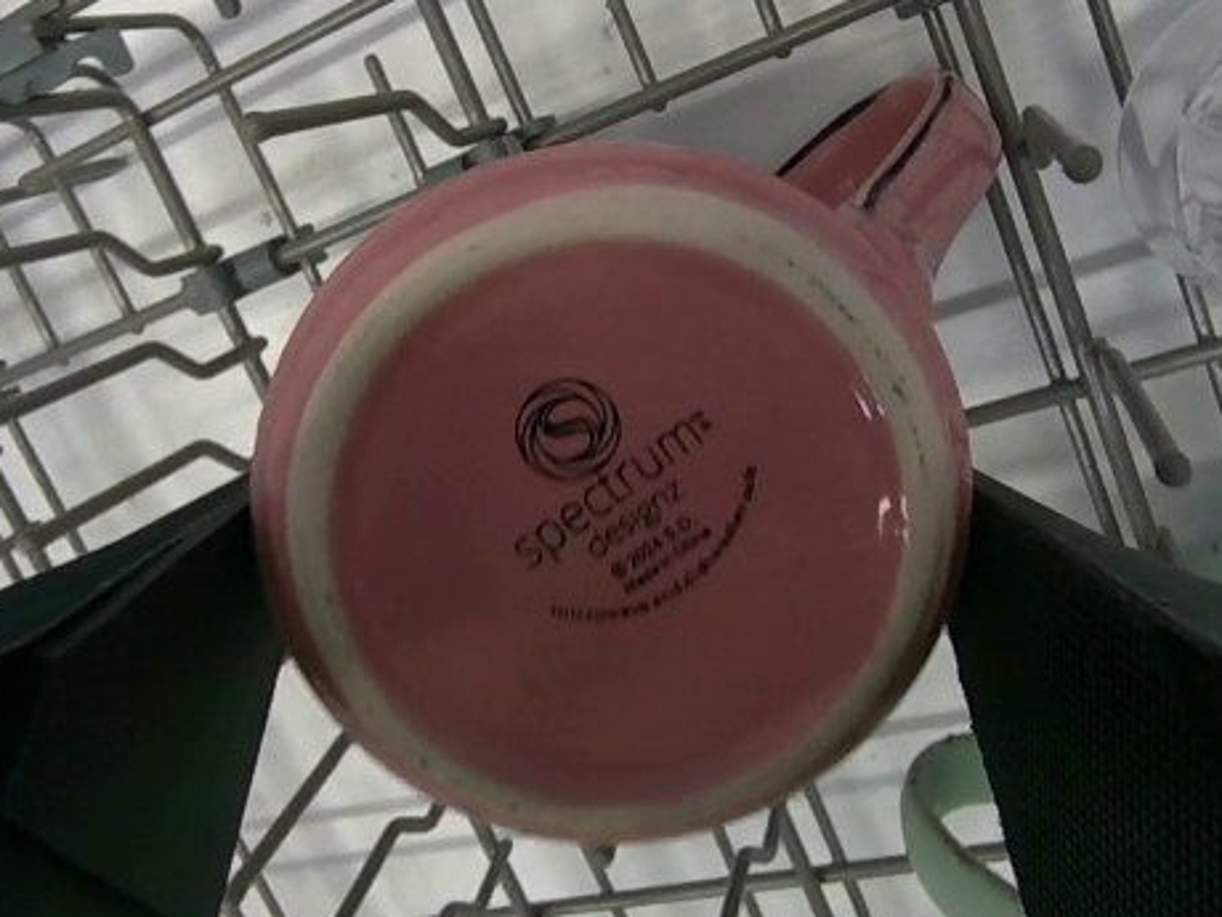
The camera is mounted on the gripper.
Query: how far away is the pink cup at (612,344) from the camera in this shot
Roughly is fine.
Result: That's 0.12 m.
